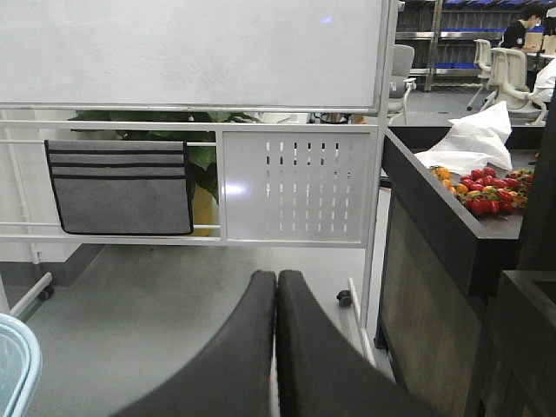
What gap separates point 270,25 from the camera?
3.602ft

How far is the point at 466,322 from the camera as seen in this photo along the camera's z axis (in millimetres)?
811

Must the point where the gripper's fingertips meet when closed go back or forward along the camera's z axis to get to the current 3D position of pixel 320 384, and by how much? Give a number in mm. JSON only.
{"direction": "back", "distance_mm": 54}

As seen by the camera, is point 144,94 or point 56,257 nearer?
point 144,94

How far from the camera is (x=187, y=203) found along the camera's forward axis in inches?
50.21

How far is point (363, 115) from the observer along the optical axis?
1.18 meters

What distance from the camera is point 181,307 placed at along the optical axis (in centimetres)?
167.4

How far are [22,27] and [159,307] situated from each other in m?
1.06

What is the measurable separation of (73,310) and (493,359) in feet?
4.94

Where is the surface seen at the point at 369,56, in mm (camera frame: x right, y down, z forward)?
(237, -358, 1109)

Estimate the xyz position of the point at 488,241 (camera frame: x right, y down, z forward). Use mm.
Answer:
(307, 69, 629)

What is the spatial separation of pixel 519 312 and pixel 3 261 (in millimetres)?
1809

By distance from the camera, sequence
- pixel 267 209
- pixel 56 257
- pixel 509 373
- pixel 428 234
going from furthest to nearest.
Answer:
pixel 56 257 → pixel 267 209 → pixel 428 234 → pixel 509 373

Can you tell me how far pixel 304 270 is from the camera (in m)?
1.96

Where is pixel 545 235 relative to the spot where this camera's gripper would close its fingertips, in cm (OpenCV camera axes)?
(34.3, 2.3, 43.3)

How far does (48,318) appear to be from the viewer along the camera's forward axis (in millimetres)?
1614

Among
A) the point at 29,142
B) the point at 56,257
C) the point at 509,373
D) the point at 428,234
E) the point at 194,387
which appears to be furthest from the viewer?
the point at 56,257

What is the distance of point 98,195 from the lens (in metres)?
1.27

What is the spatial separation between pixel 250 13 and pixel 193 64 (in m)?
0.20

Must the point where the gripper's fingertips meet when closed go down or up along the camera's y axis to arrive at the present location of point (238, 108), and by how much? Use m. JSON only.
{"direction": "up", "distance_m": 0.267}

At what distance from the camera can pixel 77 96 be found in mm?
1180

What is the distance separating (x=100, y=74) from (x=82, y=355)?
906 mm

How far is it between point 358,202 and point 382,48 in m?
0.43

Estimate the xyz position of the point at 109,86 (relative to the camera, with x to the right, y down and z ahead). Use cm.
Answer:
(-45.3, -29.3, 116.7)

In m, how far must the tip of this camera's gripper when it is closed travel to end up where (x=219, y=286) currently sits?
1.76

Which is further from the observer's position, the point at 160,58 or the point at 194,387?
the point at 160,58

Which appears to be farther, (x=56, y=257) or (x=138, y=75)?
(x=56, y=257)
